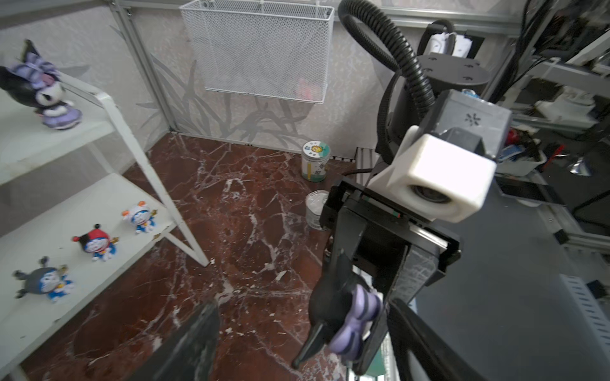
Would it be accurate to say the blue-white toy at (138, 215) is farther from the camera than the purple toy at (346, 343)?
Yes.
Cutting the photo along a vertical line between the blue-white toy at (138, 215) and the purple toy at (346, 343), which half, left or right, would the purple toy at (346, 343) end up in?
Right.
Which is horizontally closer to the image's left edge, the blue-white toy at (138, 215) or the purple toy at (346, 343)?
The blue-white toy.
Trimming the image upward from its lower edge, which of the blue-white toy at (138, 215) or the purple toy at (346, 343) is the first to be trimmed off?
The purple toy.
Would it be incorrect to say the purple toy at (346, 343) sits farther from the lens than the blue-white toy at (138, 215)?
Yes.
